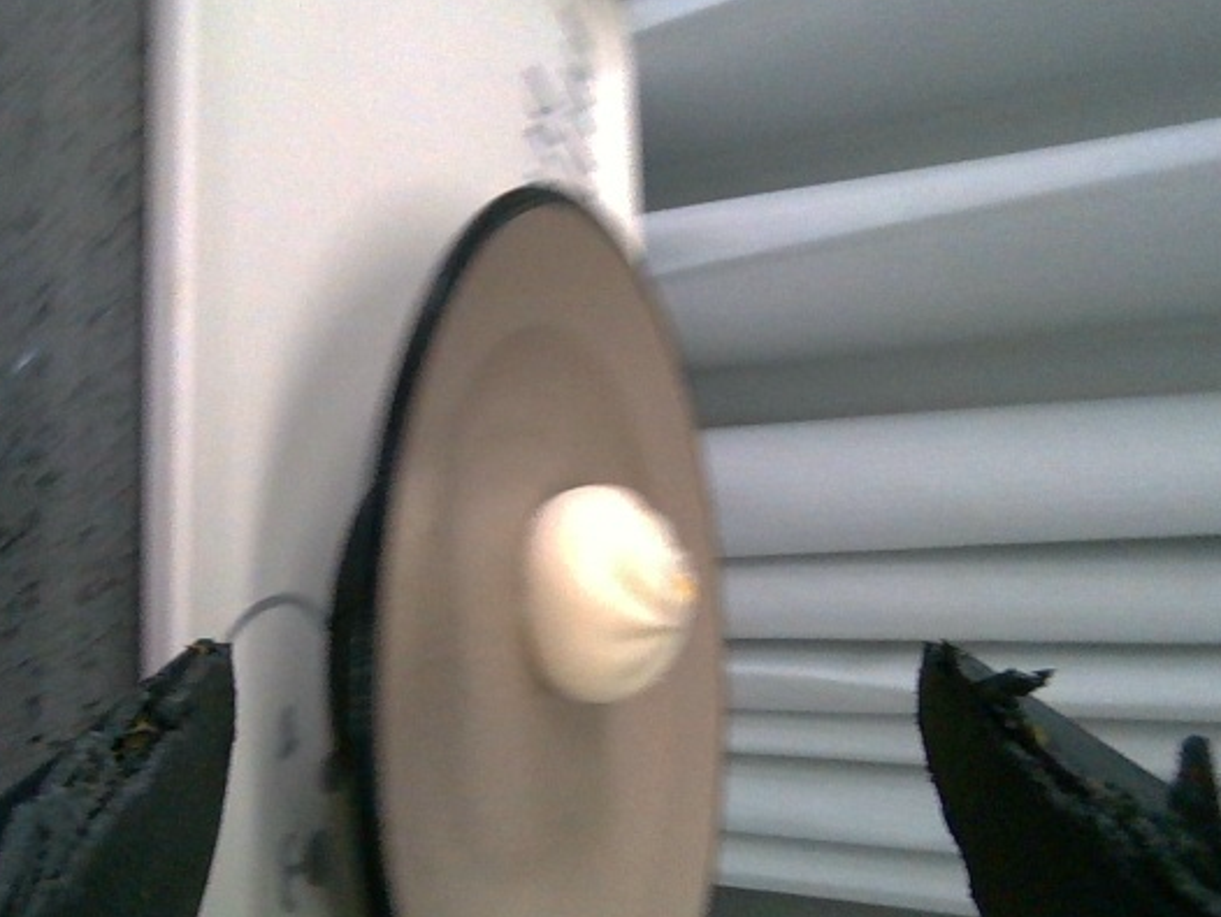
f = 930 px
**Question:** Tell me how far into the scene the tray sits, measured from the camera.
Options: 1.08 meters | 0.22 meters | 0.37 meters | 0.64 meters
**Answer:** 0.22 meters

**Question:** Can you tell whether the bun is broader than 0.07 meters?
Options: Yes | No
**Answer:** No

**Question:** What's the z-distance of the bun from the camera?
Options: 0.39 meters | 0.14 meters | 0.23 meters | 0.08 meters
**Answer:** 0.23 meters

